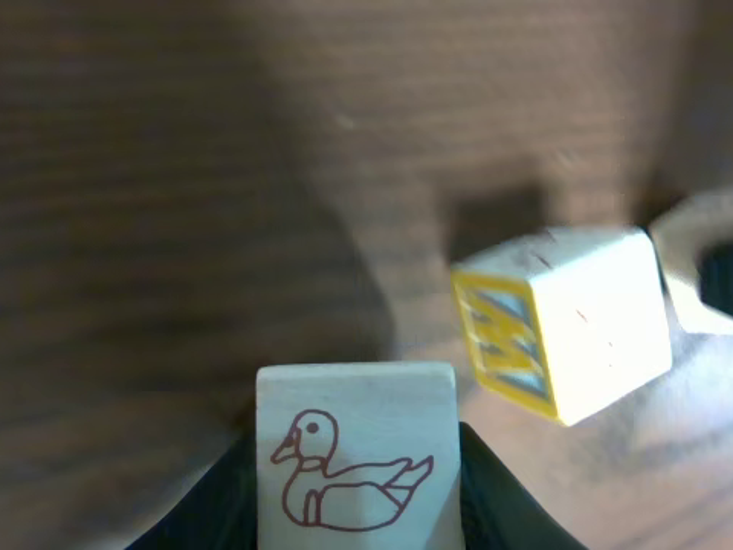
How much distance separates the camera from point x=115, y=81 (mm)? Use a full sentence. Relative to the camera, point x=115, y=81 sits at a depth of 86 mm.
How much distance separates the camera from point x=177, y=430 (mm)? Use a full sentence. Relative to the camera, point x=177, y=430 sits at a depth of 95 mm.
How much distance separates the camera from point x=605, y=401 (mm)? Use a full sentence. Relative to the camera, point x=605, y=401 sits at a depth of 98 mm.
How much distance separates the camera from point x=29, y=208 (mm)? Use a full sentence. Relative to the camera, point x=29, y=208 sits at a depth of 82 mm.
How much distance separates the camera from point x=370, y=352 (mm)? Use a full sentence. Relative to the camera, point x=370, y=352 sits at a depth of 111 mm.
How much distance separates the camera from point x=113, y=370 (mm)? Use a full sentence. Relative to the camera, point x=113, y=370 sits at a depth of 90 mm.
